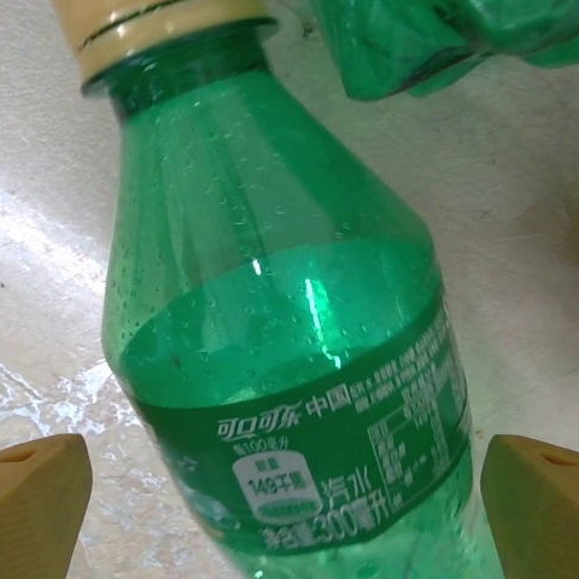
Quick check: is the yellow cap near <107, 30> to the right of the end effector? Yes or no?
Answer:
No
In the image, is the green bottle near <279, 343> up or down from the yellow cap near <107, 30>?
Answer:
Down
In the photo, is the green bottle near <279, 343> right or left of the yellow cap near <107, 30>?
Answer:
Right
